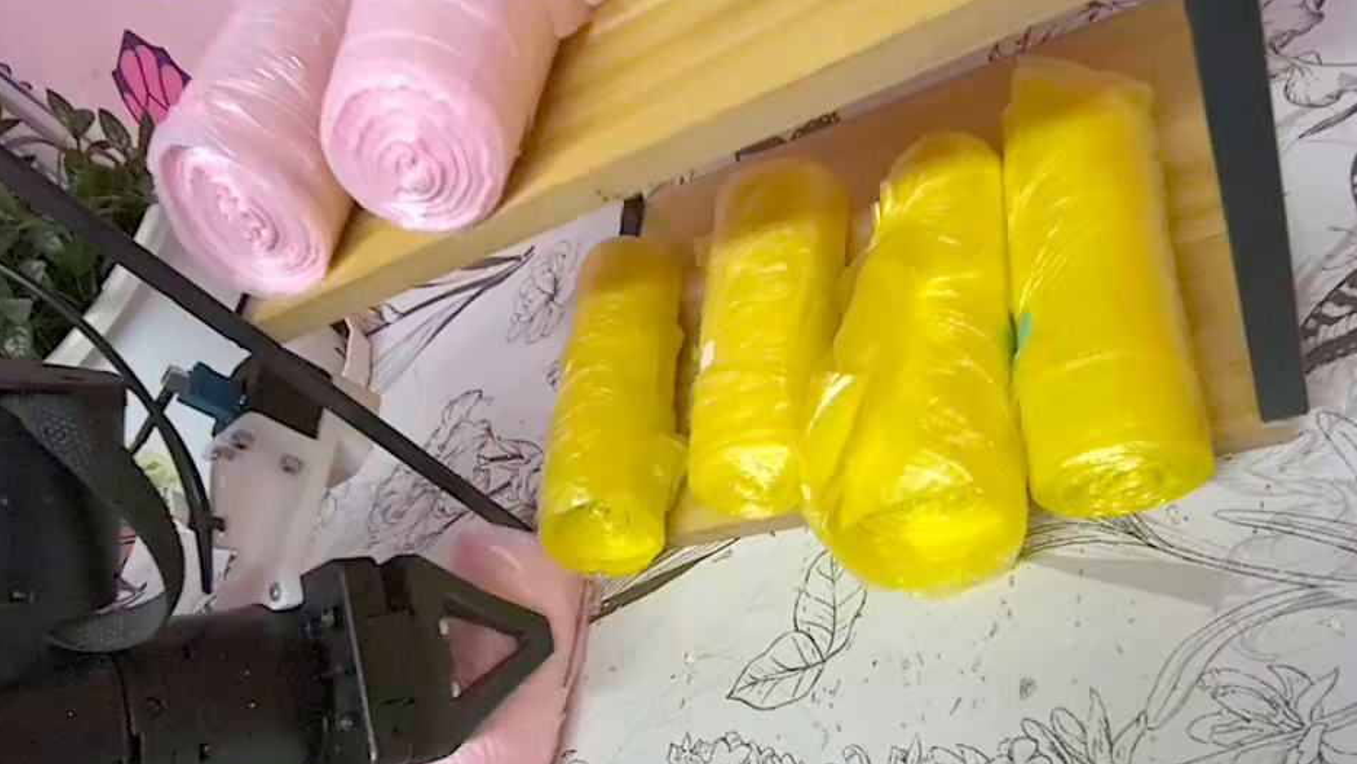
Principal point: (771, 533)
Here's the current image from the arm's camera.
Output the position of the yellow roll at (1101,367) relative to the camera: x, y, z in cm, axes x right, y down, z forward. (9.9, -4.1, 28.7)
